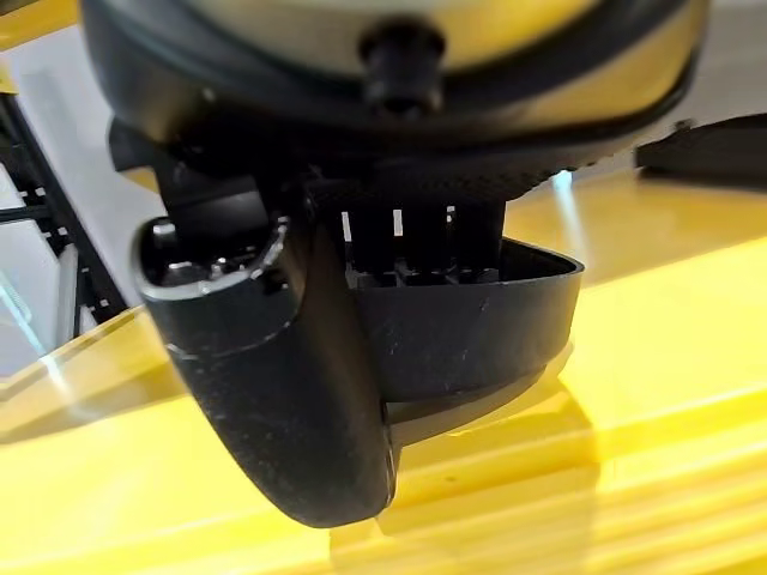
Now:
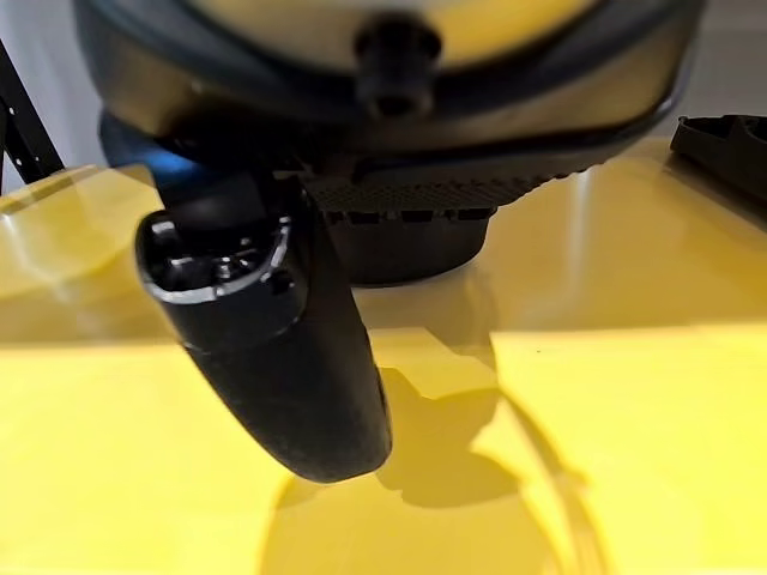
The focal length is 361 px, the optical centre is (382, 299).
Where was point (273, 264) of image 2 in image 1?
on the gripper
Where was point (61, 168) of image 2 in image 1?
[122, 310]
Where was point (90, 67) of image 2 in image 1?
on the gripper
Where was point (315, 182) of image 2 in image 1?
on the gripper
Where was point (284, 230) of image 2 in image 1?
on the gripper
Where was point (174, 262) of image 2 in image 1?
on the gripper
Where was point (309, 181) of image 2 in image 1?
on the gripper
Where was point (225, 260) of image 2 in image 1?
on the gripper
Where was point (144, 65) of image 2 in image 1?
on the gripper
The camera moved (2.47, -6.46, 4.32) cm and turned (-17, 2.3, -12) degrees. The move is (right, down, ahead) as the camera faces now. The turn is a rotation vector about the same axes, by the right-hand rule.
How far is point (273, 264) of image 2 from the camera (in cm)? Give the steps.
In image 1: it moves with the camera, so can't triangulate
Depth by eye ≈ 4.8 cm
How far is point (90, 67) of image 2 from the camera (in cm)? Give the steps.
In image 1: it moves with the camera, so can't triangulate
Depth by eye ≈ 4.5 cm
